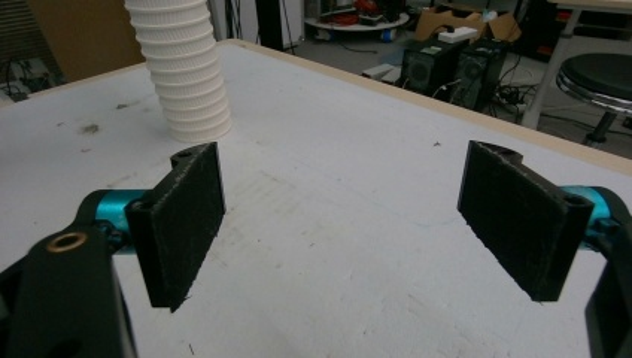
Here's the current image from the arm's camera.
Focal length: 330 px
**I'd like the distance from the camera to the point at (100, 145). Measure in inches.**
The camera is separated from the point at (100, 145) by 15.4in.

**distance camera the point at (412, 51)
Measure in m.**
The z-distance from the camera to the point at (412, 51) is 1.534m.

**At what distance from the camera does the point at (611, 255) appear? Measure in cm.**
The camera sees the point at (611, 255) at a depth of 6.7cm.

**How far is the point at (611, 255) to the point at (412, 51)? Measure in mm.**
Going straight from the point at (611, 255) to the point at (412, 51) covers 1640mm.

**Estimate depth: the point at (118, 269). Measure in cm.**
From where the picture was taken, the point at (118, 269) is about 24.9cm away.

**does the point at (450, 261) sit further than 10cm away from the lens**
Yep

